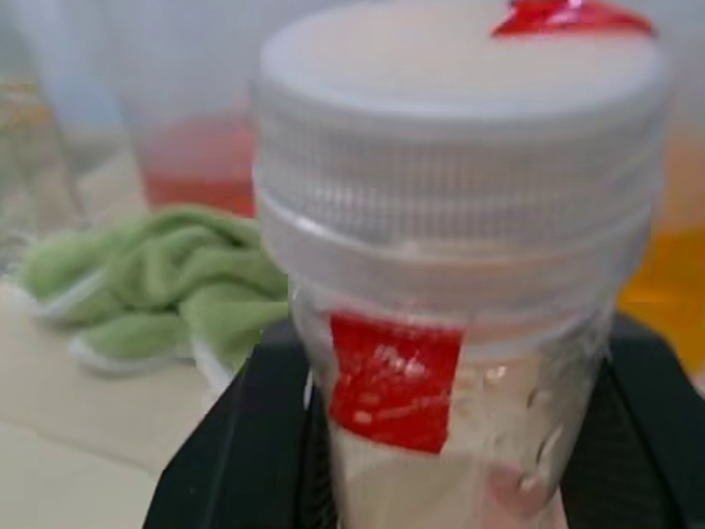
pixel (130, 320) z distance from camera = 36.2 centimetres
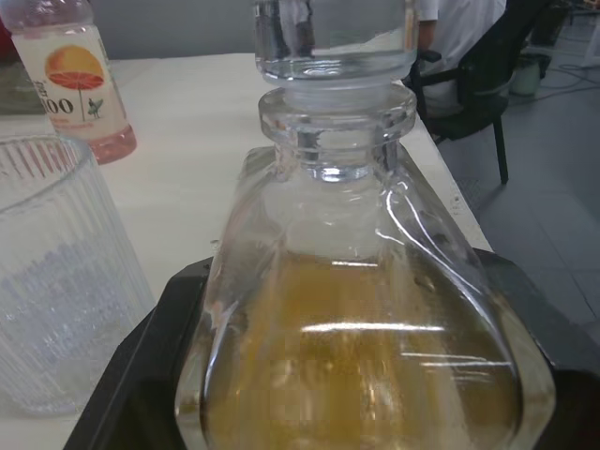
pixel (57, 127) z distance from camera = 31.4 centimetres
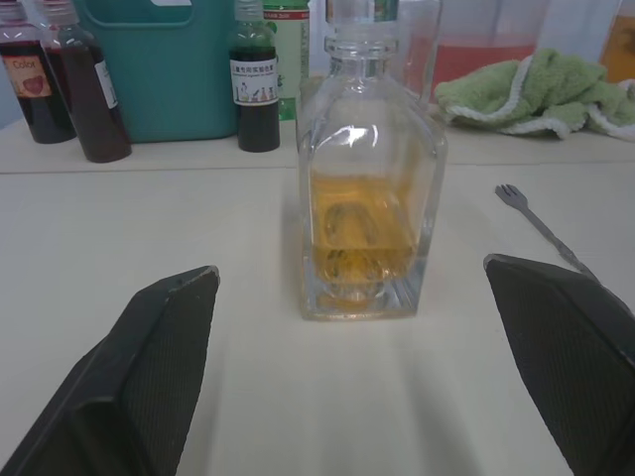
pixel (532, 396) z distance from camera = 8.0 centimetres
